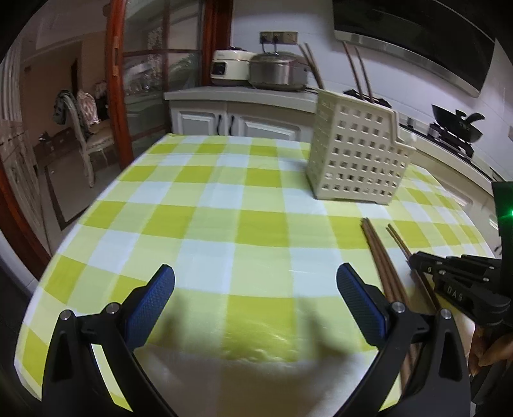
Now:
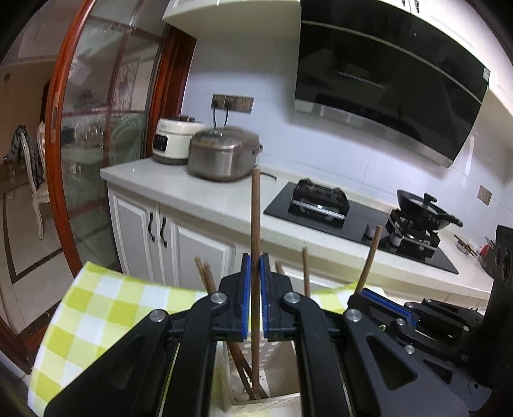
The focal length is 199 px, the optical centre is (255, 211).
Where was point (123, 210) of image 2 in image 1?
[189, 122]
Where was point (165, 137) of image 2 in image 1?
[223, 63]
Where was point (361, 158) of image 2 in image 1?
[399, 81]
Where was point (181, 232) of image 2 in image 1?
[249, 125]
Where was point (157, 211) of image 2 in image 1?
[226, 112]
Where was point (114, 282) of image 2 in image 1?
[199, 137]
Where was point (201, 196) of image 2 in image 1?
[267, 93]
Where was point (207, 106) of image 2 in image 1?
[255, 42]
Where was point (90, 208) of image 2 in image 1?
[150, 133]
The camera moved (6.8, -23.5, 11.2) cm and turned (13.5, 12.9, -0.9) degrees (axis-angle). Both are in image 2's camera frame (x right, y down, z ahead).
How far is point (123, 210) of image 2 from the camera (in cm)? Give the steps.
Same point in image 1: (189, 122)
Lens distortion: too large to triangulate
Depth ≈ 74.5 cm
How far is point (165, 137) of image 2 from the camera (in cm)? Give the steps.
Same point in image 1: (223, 63)
Lens distortion: too large to triangulate
Depth ≈ 82.6 cm
